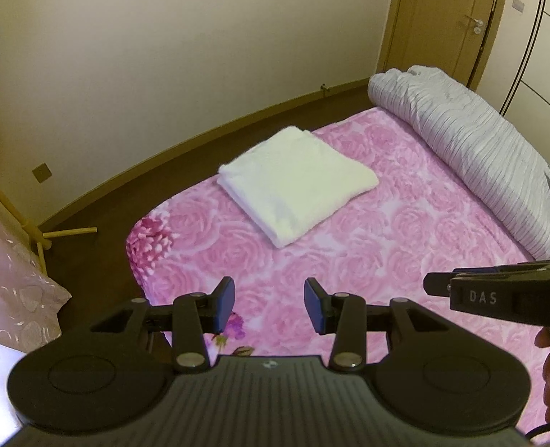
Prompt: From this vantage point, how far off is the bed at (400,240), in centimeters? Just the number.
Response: 58.1

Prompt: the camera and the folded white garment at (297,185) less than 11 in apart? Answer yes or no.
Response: no

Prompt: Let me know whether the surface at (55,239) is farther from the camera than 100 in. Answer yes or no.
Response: no

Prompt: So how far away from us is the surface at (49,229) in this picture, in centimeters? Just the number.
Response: 118.0

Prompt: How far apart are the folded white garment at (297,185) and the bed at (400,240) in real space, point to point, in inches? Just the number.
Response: 10.9

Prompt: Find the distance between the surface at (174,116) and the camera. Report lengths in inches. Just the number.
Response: 52.4

